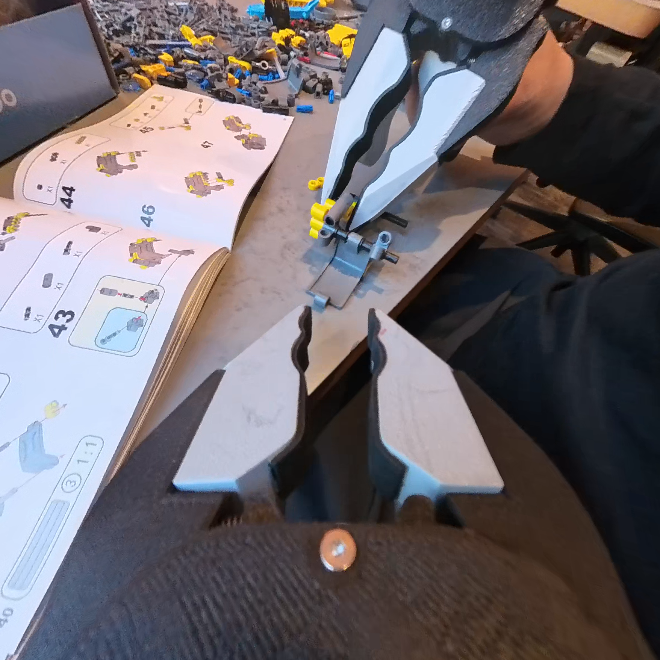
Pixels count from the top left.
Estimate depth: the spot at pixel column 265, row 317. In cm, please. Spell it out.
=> seventeen centimetres
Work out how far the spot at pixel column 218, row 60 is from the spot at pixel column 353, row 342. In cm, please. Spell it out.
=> thirty-three centimetres
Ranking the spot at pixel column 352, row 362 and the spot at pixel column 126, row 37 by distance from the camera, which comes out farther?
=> the spot at pixel column 126, row 37
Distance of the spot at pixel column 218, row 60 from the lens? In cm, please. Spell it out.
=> thirty-one centimetres
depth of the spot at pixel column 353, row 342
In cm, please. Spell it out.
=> seventeen centimetres
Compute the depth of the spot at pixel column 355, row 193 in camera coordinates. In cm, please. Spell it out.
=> twenty-four centimetres
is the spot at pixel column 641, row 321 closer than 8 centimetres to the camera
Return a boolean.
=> false
